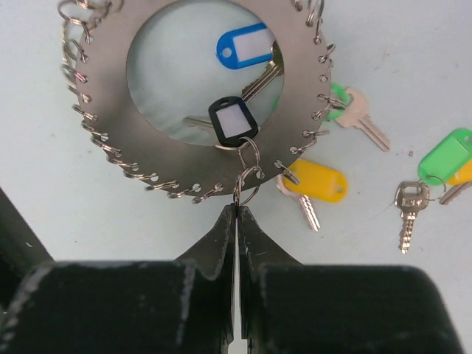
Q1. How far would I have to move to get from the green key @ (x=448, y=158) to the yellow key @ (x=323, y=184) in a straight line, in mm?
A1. The green key @ (x=448, y=158) and the yellow key @ (x=323, y=184) sit about 96 mm from each other.

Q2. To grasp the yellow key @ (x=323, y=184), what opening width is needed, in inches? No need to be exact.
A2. Measured across, the yellow key @ (x=323, y=184) comes to 1 in.

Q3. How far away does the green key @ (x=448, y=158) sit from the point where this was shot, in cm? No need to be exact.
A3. From where the picture was taken, the green key @ (x=448, y=158) is about 20 cm away.

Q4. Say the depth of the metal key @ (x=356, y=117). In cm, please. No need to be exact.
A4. The metal key @ (x=356, y=117) lies at roughly 20 cm from the camera.

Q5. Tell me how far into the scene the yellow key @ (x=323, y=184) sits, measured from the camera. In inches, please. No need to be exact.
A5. The estimated depth of the yellow key @ (x=323, y=184) from the camera is 8 in.

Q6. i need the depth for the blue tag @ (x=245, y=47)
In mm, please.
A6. In this image, the depth of the blue tag @ (x=245, y=47) is roughly 173 mm.

